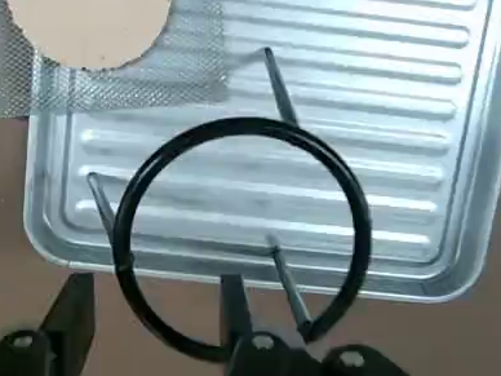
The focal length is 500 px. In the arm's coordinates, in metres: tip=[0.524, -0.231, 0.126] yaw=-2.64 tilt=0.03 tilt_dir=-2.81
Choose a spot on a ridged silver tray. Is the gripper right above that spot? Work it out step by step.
Ridged silver tray: pixel (398, 29)
Where the gripper would land: (167, 196)
Gap right in the picture: about 0.126 m
Gap up in the picture: about 0.092 m
Picture right, in the arm's axes = (cos(yaw), sin(yaw)) = (cos(-2.64), sin(-2.64)) = (-0.877, -0.481)
Picture up, in the arm's axes = (-sin(yaw), cos(yaw)) = (0.481, -0.877)
Move = gap right * picture right + gap up * picture up = 0.126 * (-0.877, -0.481) + 0.092 * (0.481, -0.877) = (-0.066, -0.141) m
New position = tip + move = (0.524, -0.231) + (-0.066, -0.141) = (0.458, -0.372) m
Distance to move = sqrt((-0.066)^2 + (-0.141)^2) = 0.156 m
Lined up (within 0.02 m)? 0.156 >= 0.02, so no
